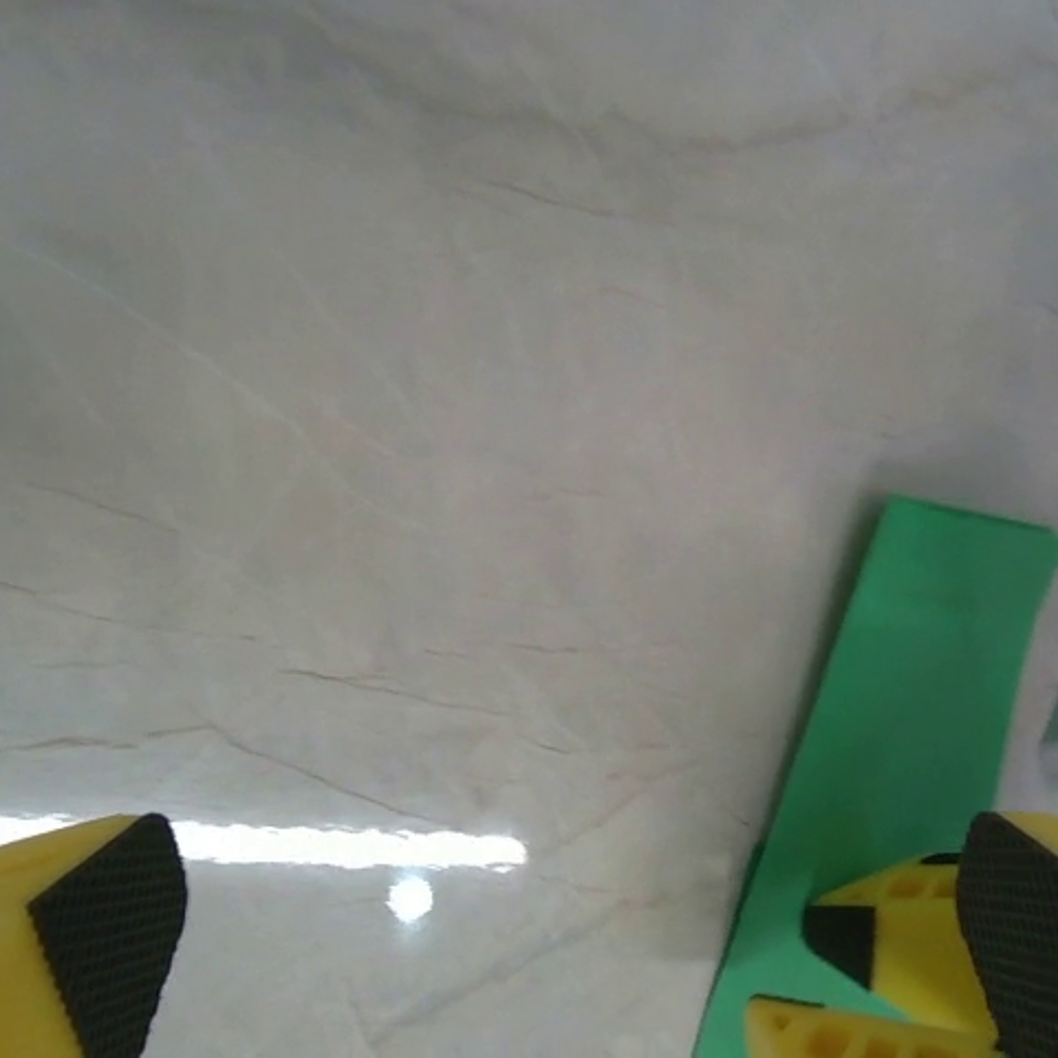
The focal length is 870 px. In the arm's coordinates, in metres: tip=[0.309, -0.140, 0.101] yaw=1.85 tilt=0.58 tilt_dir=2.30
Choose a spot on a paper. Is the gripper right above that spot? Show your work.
Paper: at (926, 706)
Where the gripper would land: (340, 638)
Offset right in the image: about 0.168 m
Offset up in the image: about -0.050 m
Image right, in the arm's axes = (cos(yaw), sin(yaw)) = (cos(1.85), sin(1.85)) = (-0.276, 0.961)
Image up, in the arm's axes = (-sin(yaw), cos(yaw)) = (-0.961, -0.276)
Move = offset right * image right + offset up * image up = 0.168 * (-0.276, 0.961) + (-0.050) * (-0.961, -0.276) = (0.002, 0.175) m
New position = tip + move = (0.309, -0.140) + (0.002, 0.175) = (0.311, 0.035) m
Distance to move = sqrt(0.002^2 + 0.175^2) = 0.175 m
Lined up (within 0.02 m)? 0.175 >= 0.02, so no
